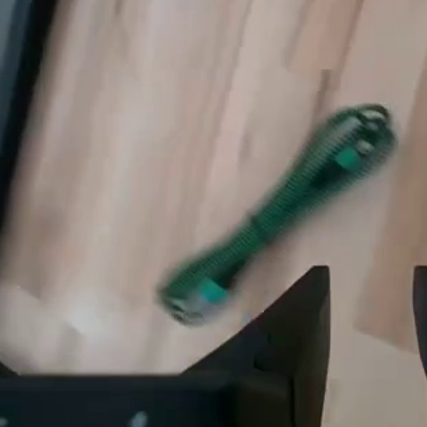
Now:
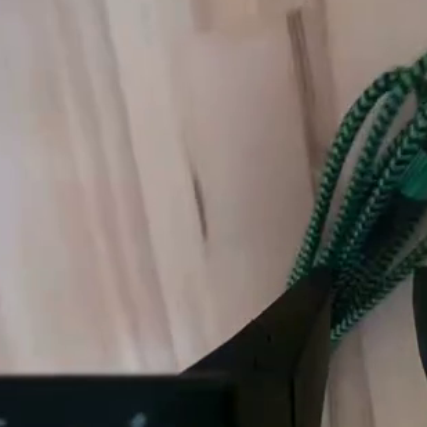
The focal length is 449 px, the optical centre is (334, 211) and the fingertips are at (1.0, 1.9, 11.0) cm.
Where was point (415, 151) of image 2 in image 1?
[346, 146]
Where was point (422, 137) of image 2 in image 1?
[353, 145]
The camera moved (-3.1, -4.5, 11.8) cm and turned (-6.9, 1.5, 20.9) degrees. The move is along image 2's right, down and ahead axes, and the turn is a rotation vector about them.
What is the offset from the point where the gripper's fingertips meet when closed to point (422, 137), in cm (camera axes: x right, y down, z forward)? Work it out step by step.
Match in image 1: (353, 145)
Lens distortion: small
Corrected for the turn = (353, 145) rotated by (6.9, -1.5, -20.9) degrees = (306, 89)
Parallax in x = 306 - 422 = -116 px
Pixels from centre = 306 - 334 = -28 px
Depth = (focal length * move right - pixels from centre * move ahead) / parallax = (449 * (-3.1) - (-28) * 11.8) / (-116) = (-1391.9 - (-330.4)) / (-116) = -1061.5 / (-116) = 9.2 cm
Right of the camera = (x - centre x) * depth / focal length = (422 - 334) * 9.2 / 449 = 1.8 cm
Down from the camera = (y - centre y) * depth / focal length = (137 - 211) * 9.2 / 449 = -1.5 cm
From the fingertips = (right, down, depth) - fingertips = (1.8, -1.5, 9.2) - (1.0, 1.9, 11.0) = (0.8, -3.4, -1.8) cm
Between the fingers? no
